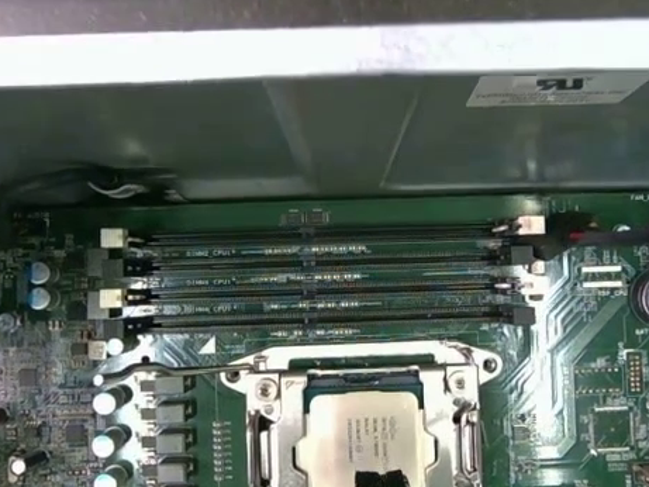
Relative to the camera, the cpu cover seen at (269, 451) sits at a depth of 19.2cm.
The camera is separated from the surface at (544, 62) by 6.2cm.
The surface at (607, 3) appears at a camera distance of 6.0cm.
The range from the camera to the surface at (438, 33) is 6.2cm.
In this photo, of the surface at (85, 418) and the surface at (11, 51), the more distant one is the surface at (85, 418).
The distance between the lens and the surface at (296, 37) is 6.3cm.
